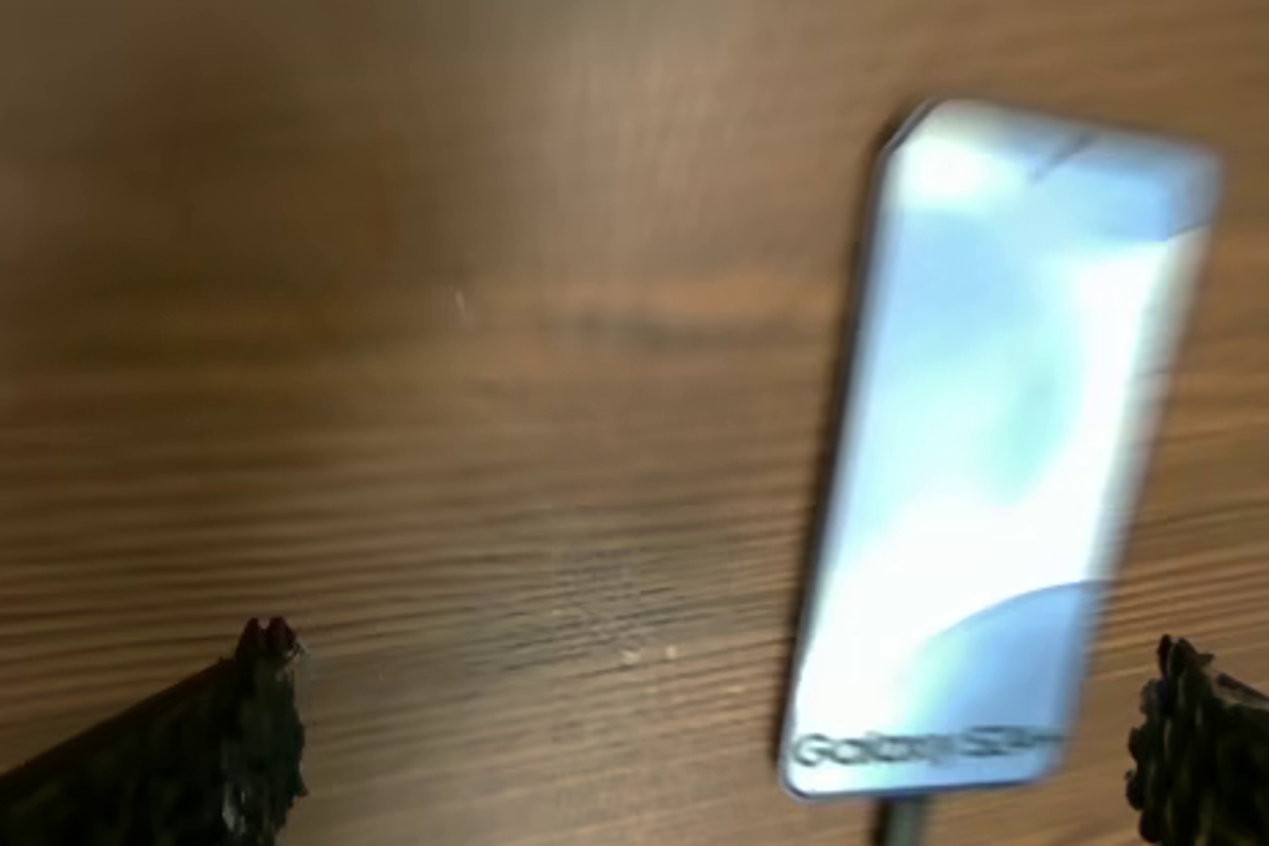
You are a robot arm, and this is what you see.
Question: If I'm looking through this camera, how far away is the phone in millimetres? Just the number.
Answer: 191

Question: Longest side of the phone — how long in millimetres? Just the number.
Answer: 161

